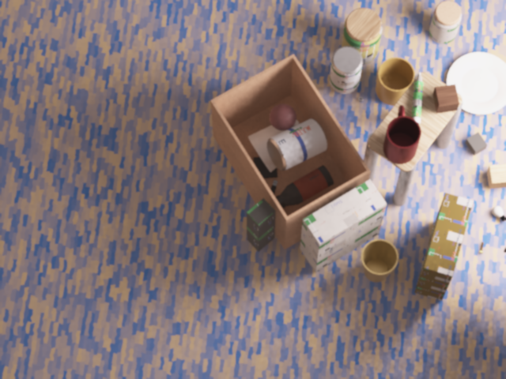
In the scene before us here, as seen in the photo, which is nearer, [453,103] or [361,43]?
[453,103]

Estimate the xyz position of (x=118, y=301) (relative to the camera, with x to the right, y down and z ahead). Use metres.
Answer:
(-0.283, 0.237, 3.515)

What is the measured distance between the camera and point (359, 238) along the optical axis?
136.97 inches

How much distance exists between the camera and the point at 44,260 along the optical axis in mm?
3542

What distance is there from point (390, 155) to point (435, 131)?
0.12m

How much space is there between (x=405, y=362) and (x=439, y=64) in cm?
67.7

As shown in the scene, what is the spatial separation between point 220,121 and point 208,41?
323 millimetres

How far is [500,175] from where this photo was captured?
3.56m

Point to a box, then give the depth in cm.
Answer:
[443,246], 333.9 cm

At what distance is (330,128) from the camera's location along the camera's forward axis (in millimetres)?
3474

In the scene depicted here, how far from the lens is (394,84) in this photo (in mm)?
3660

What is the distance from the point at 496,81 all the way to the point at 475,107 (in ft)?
0.27

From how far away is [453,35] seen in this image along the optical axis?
3.66 meters

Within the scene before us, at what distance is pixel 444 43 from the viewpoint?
3.68 meters

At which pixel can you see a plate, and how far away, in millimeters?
(480, 82), 3661 millimeters

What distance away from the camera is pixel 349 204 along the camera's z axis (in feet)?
10.98

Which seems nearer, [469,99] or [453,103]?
[453,103]

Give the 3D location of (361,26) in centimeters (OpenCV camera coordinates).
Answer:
(23.3, -34.9, 355.5)
